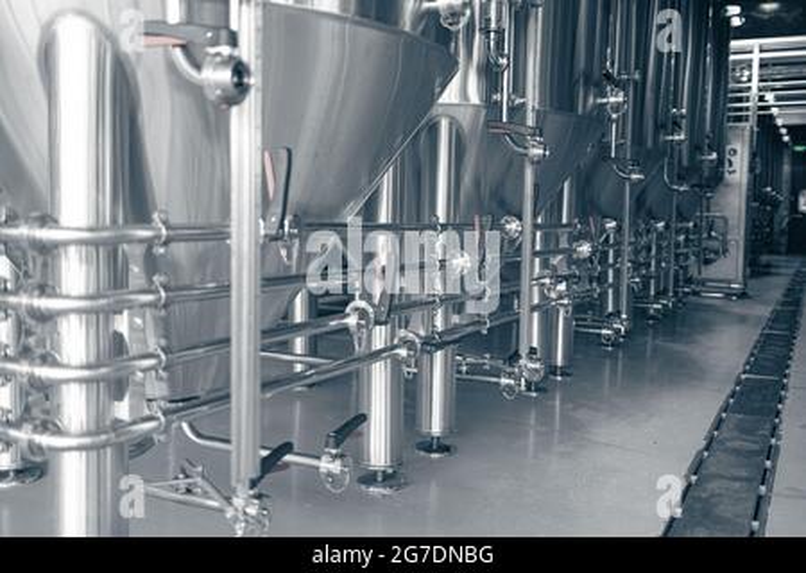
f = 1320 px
The valve at x=337, y=457 has a depth from the camera of 3.37 metres.
The camera sees the black valve handle at x=271, y=462 at a depth of 2.98 metres.
In the real scene, the vertical stainless steel pipe at x=85, y=269 and the valve at x=337, y=457 are separated by 0.93 metres, point to point.
The distance between the lens and the vertical stainless steel pipe at x=85, y=269 is 2.73 metres.
When the surface at x=106, y=264 and the surface at x=380, y=283 are compared by camera distance, the farther is the surface at x=380, y=283.
From the viewpoint of this photo, the surface at x=108, y=459 is 2.84 metres away.
The distance between the lens and the surface at x=90, y=97 is 2.67 metres.
